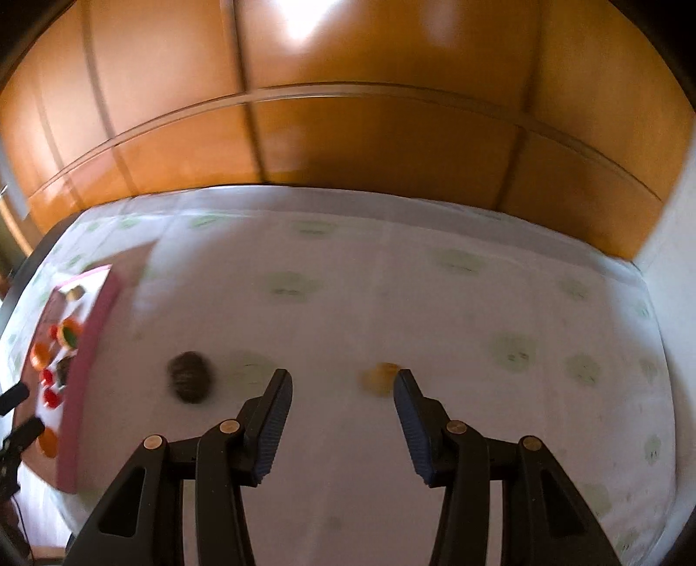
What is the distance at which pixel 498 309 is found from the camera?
0.25 meters

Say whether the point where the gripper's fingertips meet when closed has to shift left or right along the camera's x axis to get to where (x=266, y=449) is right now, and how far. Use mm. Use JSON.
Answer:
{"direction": "left", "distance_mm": 26}

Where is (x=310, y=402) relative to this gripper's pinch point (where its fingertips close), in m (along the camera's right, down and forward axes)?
(-0.027, 0.042, 0.074)

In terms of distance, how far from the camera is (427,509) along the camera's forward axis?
148 millimetres

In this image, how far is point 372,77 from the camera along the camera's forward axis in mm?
245

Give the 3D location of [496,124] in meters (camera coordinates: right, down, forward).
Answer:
(0.202, -0.236, 0.249)

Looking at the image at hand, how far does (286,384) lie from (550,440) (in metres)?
0.24

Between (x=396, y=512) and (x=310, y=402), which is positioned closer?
(x=396, y=512)

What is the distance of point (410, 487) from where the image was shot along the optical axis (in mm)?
160

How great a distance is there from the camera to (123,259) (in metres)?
0.31

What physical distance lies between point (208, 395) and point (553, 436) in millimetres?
316

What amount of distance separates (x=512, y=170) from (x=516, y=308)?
0.21 metres

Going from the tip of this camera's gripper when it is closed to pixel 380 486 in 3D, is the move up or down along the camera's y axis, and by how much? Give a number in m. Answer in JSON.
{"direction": "down", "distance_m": 0.098}

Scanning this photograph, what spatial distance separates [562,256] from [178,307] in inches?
20.43

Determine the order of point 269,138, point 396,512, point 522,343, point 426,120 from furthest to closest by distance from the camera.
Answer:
point 269,138
point 426,120
point 522,343
point 396,512

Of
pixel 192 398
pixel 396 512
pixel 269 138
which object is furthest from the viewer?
pixel 269 138

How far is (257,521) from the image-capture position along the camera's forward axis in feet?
0.47

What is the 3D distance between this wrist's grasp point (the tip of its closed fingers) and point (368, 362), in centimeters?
9.7

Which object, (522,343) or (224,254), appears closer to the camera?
(522,343)

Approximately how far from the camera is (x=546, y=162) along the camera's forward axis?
0.26 metres

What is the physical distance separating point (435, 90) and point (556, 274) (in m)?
0.29

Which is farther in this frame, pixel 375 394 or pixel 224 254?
pixel 224 254

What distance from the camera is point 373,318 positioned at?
9.77 inches

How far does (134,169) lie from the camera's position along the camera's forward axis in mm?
406

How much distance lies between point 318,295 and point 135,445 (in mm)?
239

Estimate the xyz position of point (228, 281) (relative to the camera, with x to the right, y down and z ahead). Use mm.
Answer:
(-127, -25, 277)

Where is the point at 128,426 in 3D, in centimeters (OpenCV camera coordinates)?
(-20.6, 11.8, 17.4)
